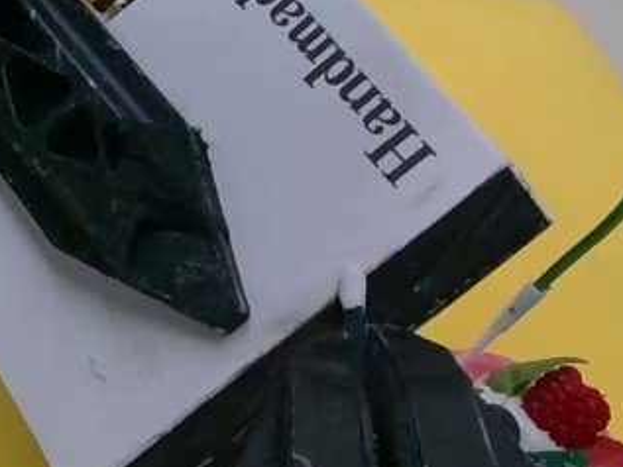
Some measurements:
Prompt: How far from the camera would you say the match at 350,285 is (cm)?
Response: 10.6cm

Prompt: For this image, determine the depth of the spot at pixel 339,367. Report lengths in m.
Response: 0.091m

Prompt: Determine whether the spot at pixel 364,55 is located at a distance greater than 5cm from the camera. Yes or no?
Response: Yes

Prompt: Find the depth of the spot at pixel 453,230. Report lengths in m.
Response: 0.108m

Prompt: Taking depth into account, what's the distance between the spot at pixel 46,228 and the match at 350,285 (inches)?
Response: 1.8in

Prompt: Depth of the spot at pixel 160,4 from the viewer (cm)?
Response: 12.7cm

